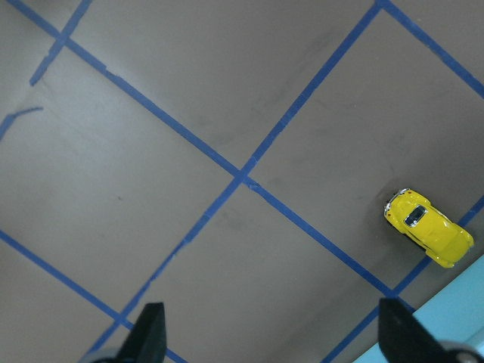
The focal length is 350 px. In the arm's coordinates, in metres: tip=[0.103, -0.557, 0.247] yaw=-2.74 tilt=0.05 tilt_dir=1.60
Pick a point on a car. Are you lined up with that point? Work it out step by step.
Car: pixel (446, 242)
Where the gripper would land: (258, 200)
Offset right in the picture ≈ 0.204 m
Offset up in the picture ≈ -0.043 m
Picture right, in the arm's axes = (cos(yaw), sin(yaw)) = (cos(-2.74), sin(-2.74)) = (-0.920, -0.391)
Picture up, in the arm's axes = (-sin(yaw), cos(yaw)) = (0.391, -0.920)
Move = offset right × picture right + offset up × picture up = 0.204 × (-0.920, -0.391) + (-0.043) × (0.391, -0.920) = (-0.204, -0.040) m
Target = tip + move = (0.103, -0.557) + (-0.204, -0.040) = (-0.101, -0.597) m
Distance to move = √((-0.204)² + (-0.040)²) = 0.208 m
Lined up (within 0.02 m)? 0.208 ≥ 0.02, so no
